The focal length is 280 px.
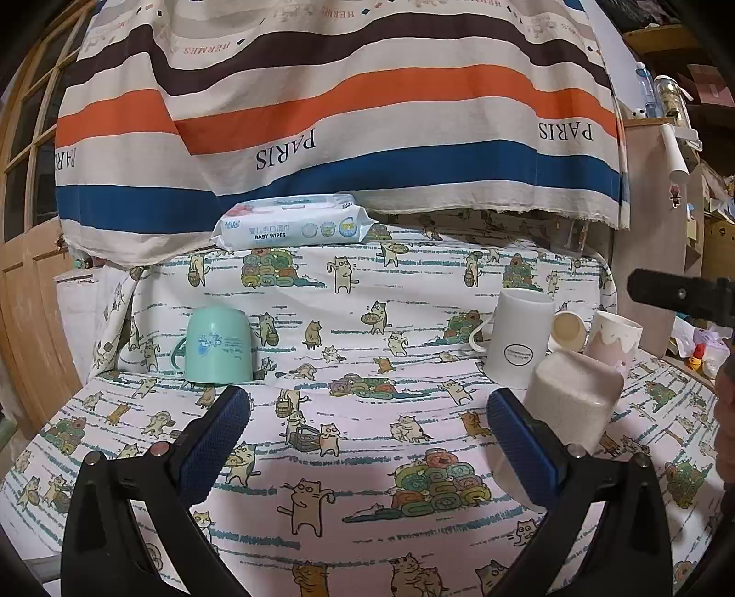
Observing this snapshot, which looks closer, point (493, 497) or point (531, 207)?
point (493, 497)

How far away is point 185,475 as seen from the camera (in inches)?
2.13

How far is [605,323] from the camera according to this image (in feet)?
0.883

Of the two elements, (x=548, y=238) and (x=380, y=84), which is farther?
(x=548, y=238)

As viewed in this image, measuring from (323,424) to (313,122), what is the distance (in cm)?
42.3

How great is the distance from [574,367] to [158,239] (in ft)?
1.553

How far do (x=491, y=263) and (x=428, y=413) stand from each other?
0.874 feet

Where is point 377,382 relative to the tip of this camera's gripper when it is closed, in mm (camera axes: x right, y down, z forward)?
(13, 55, 194)

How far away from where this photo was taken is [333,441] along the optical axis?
228mm

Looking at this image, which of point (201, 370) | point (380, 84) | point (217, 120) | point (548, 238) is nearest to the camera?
point (201, 370)

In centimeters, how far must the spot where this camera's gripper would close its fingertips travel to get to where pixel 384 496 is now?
11.4

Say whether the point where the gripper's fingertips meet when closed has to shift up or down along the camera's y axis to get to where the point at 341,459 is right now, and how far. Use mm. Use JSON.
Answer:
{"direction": "down", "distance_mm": 91}

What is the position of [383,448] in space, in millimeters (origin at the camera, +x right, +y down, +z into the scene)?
(15, 122, 222)

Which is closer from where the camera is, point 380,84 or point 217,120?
point 217,120

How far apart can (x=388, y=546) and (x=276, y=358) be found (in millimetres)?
289

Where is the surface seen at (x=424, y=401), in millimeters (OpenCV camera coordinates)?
(64, 103, 292)

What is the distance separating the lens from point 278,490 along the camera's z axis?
6.76 inches

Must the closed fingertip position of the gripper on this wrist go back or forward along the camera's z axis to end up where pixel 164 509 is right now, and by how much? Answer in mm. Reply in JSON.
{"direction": "back", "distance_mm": 92}

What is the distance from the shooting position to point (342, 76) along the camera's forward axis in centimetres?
34.2

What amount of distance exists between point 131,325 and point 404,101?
20.49 inches

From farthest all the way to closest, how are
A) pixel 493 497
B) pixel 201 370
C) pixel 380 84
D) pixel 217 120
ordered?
pixel 380 84, pixel 217 120, pixel 201 370, pixel 493 497

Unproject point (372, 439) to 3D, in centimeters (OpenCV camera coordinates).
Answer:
(0.5, 12.0, 23.6)

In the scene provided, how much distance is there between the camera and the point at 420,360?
0.382 metres

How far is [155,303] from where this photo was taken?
331mm

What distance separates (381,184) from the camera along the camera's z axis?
418mm

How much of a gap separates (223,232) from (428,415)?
0.331 m

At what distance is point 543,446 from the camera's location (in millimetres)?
63
